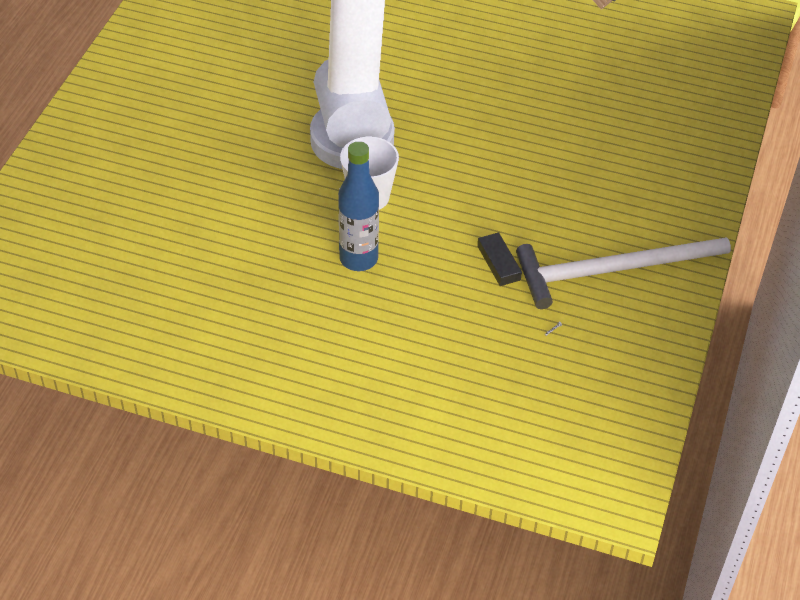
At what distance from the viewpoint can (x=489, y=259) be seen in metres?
2.270

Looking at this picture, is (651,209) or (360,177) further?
(651,209)

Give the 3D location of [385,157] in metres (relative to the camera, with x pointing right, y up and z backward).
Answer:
(-0.023, 0.224, -2.346)

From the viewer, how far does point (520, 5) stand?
8.817 feet

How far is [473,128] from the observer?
2.480 meters

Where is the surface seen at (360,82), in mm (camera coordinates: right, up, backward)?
(-61, 336, -2304)

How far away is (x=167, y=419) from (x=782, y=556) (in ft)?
4.570

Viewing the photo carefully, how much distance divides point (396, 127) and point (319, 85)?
168 mm

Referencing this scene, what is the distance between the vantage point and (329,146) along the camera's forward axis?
2396 mm

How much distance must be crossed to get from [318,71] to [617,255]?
22.15 inches

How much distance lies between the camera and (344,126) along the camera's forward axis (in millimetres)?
2345

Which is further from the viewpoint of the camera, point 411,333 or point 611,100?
point 611,100

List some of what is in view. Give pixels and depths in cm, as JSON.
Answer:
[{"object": "bottle", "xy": [358, 212], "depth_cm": 217.3}, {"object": "box", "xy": [499, 259], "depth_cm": 226.6}]

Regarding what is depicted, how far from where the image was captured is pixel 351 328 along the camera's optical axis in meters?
2.202

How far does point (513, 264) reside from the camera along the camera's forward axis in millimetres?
2261

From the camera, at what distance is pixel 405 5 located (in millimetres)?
2681

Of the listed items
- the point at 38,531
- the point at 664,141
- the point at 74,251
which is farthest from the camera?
the point at 38,531

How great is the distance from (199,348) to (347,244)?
0.270 meters
